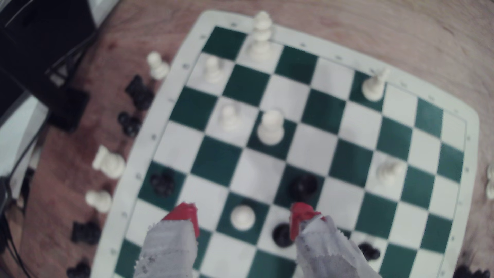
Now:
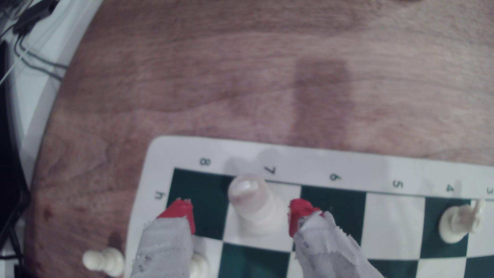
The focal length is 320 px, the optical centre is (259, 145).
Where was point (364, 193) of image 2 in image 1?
[318, 57]
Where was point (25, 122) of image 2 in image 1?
out of view
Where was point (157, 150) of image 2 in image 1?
[206, 16]
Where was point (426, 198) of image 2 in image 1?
[355, 70]
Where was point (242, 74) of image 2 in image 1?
out of view
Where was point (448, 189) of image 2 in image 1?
[370, 71]
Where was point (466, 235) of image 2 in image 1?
[382, 101]
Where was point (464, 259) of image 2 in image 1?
[380, 115]
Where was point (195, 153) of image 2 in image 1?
[229, 20]
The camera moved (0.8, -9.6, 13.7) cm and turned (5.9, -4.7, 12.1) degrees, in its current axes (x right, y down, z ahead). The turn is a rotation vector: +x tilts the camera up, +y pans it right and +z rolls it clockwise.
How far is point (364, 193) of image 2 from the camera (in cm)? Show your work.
Match in image 1: (318, 57)
Lens distortion: too large to triangulate
Estimated depth ≈ 16.5 cm
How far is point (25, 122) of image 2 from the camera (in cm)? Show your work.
Match in image 1: out of view, so can't triangulate
Estimated depth ≈ 22.6 cm
